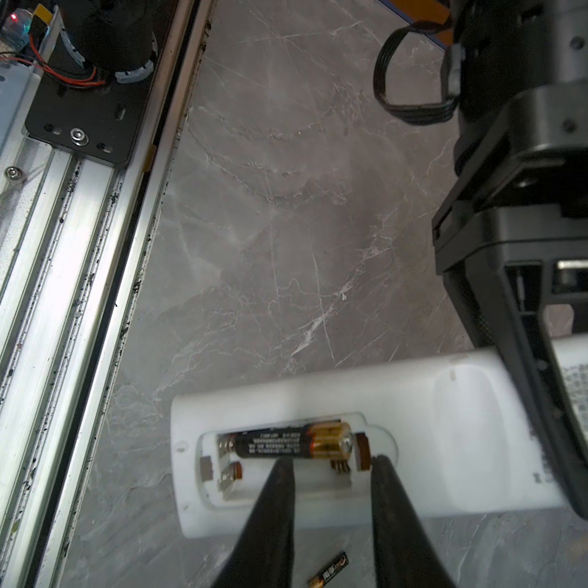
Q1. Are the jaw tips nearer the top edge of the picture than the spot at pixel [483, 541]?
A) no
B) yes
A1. B)

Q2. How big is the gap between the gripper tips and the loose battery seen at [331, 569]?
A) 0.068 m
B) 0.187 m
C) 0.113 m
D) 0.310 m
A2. D)

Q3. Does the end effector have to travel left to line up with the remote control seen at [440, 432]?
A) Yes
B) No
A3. B)

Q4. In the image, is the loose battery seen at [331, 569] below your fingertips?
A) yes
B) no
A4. A)

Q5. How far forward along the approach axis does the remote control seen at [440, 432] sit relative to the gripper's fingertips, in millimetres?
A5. 13 mm.

